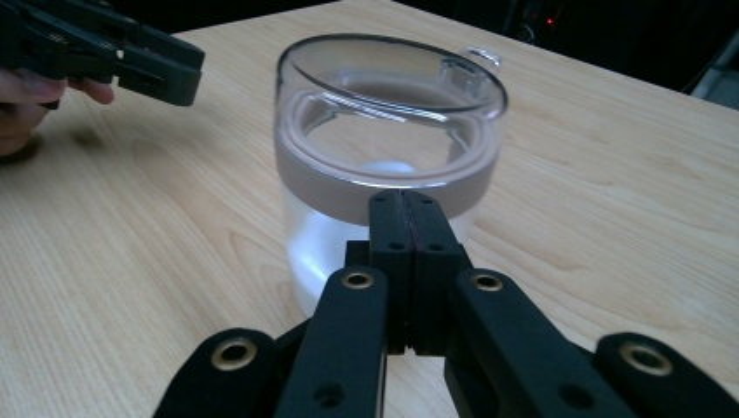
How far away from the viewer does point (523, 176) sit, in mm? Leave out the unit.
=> 271
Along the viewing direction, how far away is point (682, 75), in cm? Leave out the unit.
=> 136.1
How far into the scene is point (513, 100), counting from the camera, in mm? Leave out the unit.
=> 364
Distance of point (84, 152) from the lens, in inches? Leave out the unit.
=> 10.1
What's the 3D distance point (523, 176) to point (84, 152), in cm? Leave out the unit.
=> 30.7
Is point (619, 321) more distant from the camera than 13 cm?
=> Yes.
